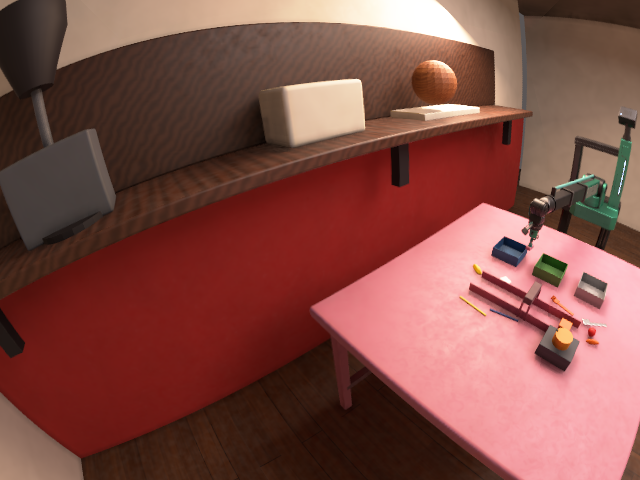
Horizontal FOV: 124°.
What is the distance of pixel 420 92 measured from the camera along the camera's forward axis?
138.4cm

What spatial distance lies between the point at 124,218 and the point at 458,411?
1028 millimetres

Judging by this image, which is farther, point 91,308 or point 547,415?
point 91,308

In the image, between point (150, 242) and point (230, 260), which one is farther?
point (230, 260)

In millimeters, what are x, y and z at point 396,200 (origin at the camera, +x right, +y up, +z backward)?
(481, 248, -1808)

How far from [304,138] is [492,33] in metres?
2.377

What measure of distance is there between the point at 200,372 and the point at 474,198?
2.587 meters

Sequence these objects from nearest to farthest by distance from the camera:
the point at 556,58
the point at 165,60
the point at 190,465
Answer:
the point at 165,60, the point at 190,465, the point at 556,58

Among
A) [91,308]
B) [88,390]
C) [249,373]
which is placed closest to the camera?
[91,308]

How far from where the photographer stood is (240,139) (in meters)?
1.137

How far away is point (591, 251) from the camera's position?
1.095 metres

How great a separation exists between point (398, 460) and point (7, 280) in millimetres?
1700

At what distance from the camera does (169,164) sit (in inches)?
39.58

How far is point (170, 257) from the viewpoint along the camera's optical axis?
111.7cm

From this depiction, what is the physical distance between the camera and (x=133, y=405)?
47.65 inches

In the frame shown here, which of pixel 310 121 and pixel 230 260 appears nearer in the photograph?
pixel 310 121

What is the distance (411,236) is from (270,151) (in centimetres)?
134.0

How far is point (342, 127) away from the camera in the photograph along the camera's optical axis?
110.3 cm

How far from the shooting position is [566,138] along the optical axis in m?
2.898

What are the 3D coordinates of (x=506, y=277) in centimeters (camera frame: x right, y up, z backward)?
(78.1, -15.7, -106.5)

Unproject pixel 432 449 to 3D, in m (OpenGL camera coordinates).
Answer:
(0.564, -1.051, -1.152)

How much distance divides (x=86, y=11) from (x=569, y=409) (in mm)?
2004

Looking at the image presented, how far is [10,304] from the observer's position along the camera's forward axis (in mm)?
712
